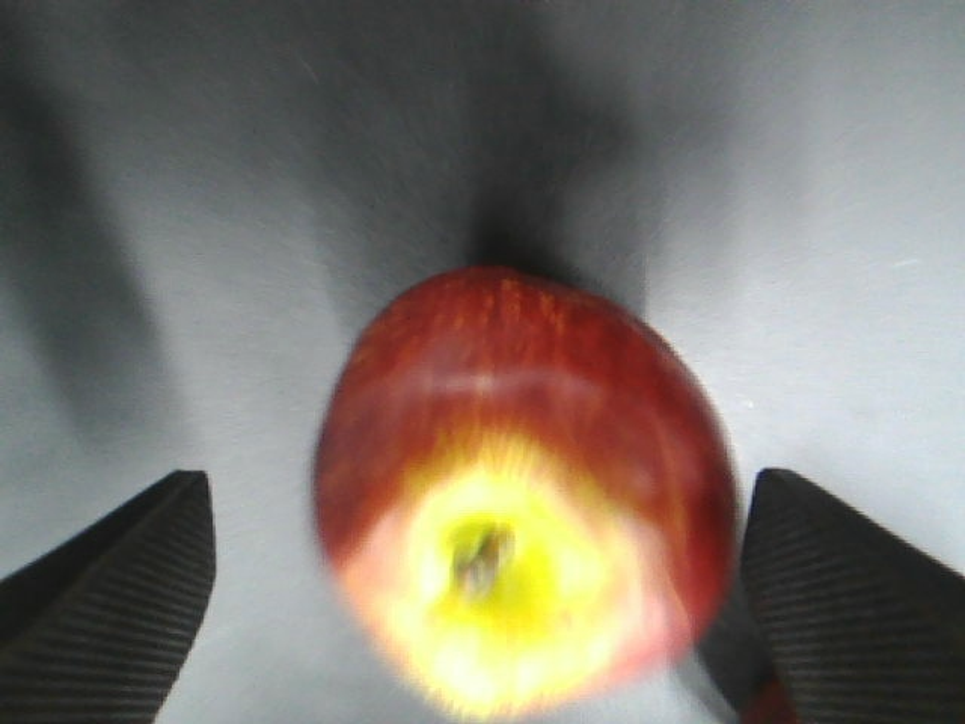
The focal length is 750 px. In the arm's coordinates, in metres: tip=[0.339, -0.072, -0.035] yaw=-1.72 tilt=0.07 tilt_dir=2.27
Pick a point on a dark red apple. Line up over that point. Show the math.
Dark red apple: pixel (520, 451)
Where the gripper would land: (481, 531)
Offset right in the picture ≈ 0.006 m
Offset up in the picture ≈ 0.022 m
Picture right, in the arm's axes = (cos(yaw), sin(yaw)) = (cos(-1.72), sin(-1.72)) = (-0.149, -0.989)
Picture up, in the arm's axes = (-sin(yaw), cos(yaw)) = (0.989, -0.149)
Move = offset right * picture right + offset up * picture up = 0.006 * (-0.149, -0.989) + 0.022 * (0.989, -0.149) = (0.021, -0.009) m
Goal = tip + move = (0.339, -0.072) + (0.021, -0.009) = (0.360, -0.081) m
Distance to move = sqrt(0.021^2 + (-0.009)^2) = 0.023 m
Lined up already (within 0.02 m)? 0.023 >= 0.02, so no
